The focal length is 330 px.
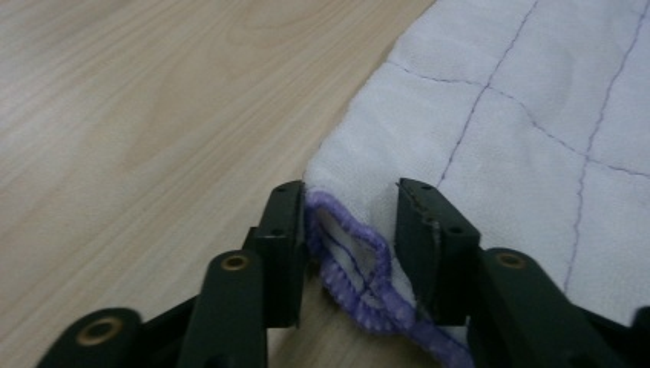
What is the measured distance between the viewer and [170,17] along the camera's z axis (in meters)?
0.161

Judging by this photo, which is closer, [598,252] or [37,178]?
[598,252]

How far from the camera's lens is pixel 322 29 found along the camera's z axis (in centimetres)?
15.8

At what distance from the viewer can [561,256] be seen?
9.4 cm

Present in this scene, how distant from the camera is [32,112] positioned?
0.439 ft

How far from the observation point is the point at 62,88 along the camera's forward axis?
0.460 ft

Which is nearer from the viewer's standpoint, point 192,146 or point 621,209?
point 621,209

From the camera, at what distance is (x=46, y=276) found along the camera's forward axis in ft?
0.341

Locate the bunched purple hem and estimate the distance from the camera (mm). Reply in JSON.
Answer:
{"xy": [348, 259], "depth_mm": 91}

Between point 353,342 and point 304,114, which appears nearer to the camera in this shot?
point 353,342

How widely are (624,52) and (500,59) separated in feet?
0.199

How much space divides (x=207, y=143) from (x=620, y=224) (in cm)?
13.9

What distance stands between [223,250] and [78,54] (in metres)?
0.119

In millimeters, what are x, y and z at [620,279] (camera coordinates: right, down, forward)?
(81, 26, 91)

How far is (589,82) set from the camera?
0.137 meters

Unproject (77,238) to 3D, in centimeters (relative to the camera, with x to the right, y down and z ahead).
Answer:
(-8.2, 1.8, 11.0)

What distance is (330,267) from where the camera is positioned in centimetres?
8.9

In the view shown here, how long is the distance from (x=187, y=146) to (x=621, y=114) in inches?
6.50
